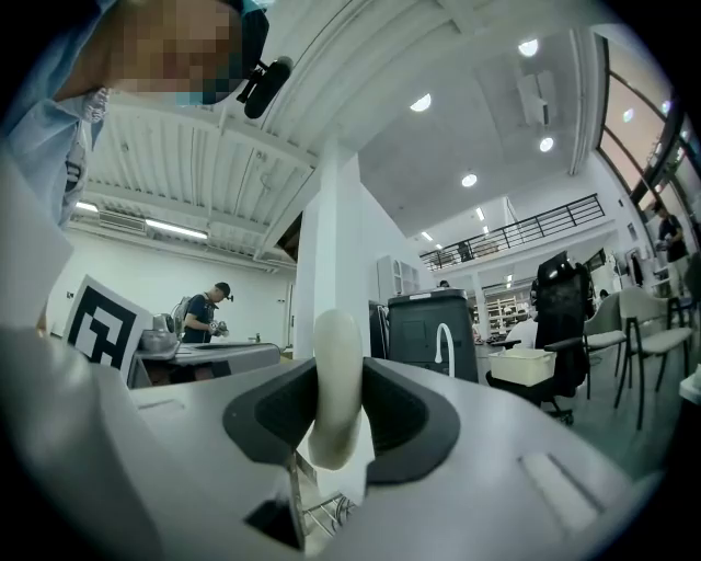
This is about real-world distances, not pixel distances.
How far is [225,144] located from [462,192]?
6297mm

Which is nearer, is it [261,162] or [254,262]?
[261,162]

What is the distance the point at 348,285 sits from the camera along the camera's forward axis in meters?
0.85

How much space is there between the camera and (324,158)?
1271mm

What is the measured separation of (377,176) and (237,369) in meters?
5.70

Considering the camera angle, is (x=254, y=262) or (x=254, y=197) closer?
(x=254, y=197)

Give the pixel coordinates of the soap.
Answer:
[334, 340]

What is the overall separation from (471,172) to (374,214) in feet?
12.95

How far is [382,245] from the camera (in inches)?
110.27

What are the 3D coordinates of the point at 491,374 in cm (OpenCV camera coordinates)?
(86.9, 59.1, 73.6)

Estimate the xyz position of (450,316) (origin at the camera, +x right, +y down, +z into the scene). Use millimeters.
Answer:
(592, 225, 858)

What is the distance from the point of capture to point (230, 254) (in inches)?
132.67

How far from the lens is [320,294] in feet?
2.92

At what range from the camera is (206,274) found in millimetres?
3047

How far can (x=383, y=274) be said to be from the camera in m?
2.46

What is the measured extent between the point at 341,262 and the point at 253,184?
1969mm

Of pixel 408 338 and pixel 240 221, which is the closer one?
pixel 408 338

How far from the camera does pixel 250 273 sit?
3696 millimetres
